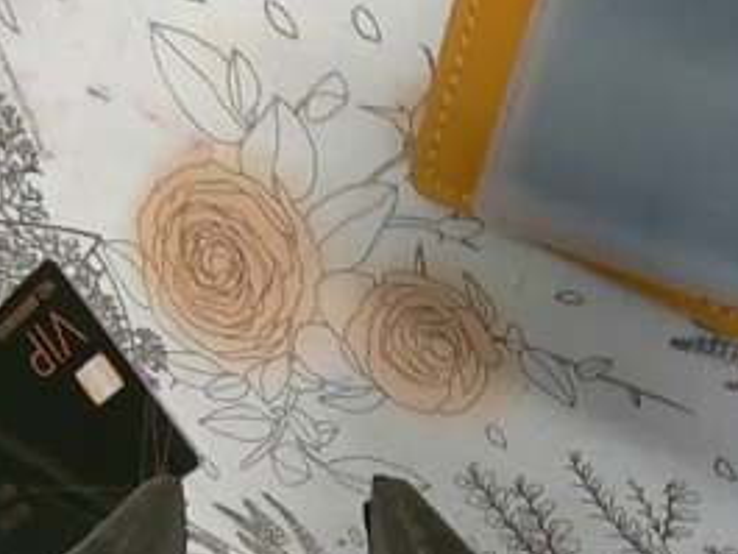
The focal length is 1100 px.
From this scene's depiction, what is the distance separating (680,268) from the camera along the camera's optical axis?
153 mm

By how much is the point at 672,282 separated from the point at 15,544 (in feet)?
0.59

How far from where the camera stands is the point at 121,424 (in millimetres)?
230

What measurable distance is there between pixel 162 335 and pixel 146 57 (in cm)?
5.5

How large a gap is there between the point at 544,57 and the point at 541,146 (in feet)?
0.04

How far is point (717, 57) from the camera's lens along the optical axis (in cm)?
14.2

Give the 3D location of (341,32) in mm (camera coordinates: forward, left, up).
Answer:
(177, 5, 39)

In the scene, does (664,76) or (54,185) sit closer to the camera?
(664,76)

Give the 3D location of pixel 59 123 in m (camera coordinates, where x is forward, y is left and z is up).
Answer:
(0.210, 0.060, 0.030)

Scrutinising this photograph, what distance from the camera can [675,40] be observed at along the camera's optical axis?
0.468 ft

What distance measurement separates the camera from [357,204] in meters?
0.19

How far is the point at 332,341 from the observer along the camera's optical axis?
0.651ft

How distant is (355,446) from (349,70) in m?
0.07

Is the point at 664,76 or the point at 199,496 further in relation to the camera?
the point at 199,496

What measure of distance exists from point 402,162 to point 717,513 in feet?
0.25

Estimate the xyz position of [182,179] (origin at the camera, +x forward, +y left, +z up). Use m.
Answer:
(0.201, 0.034, 0.018)

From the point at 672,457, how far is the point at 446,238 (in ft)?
0.17

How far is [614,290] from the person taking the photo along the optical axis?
0.562 feet

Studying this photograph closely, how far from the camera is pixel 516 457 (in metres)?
0.19

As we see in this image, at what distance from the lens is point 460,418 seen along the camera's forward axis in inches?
7.54
